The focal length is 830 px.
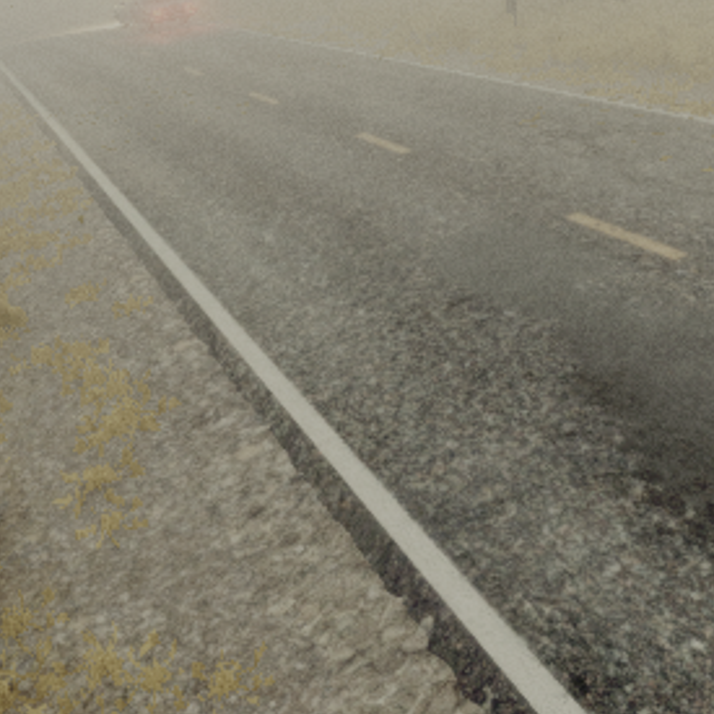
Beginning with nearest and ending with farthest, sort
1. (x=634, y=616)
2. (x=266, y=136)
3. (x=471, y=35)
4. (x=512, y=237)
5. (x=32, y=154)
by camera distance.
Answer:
(x=634, y=616)
(x=512, y=237)
(x=266, y=136)
(x=32, y=154)
(x=471, y=35)

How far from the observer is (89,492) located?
644 centimetres

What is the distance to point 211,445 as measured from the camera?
664 centimetres

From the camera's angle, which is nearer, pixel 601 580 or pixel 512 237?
pixel 601 580

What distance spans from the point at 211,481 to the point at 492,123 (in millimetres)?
7808

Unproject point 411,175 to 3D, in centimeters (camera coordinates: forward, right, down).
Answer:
(1046, 71, -238)

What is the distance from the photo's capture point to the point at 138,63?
2242 centimetres

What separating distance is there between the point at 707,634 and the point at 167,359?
5.19 meters

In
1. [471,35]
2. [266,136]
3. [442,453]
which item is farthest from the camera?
[471,35]

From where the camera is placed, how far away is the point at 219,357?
768 cm

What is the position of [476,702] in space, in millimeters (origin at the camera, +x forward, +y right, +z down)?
(4390, 587, 1592)

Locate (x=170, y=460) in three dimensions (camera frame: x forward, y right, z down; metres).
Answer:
(6.59, -1.39, 0.70)

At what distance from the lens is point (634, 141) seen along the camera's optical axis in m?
10.3

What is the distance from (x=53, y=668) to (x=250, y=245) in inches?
208

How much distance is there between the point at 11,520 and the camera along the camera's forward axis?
6.33m

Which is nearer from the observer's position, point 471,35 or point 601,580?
point 601,580

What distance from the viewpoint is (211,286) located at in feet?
28.8

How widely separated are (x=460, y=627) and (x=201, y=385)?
11.5ft

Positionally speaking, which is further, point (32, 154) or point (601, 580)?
point (32, 154)

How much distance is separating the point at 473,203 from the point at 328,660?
18.8 ft

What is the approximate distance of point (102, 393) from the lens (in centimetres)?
753

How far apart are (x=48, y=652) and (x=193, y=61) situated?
62.2 feet

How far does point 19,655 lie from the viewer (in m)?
5.26
